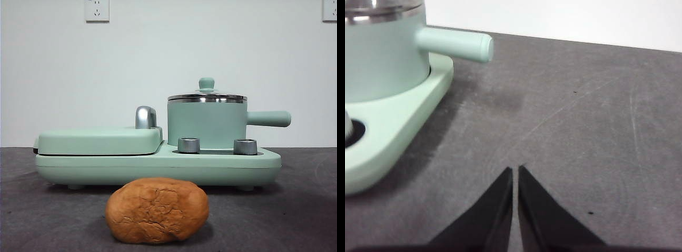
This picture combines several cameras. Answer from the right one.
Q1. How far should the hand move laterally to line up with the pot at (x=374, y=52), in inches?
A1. My estimate is 5.4 in left.

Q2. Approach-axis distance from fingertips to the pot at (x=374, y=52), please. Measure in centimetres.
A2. Approximately 15.7 cm.

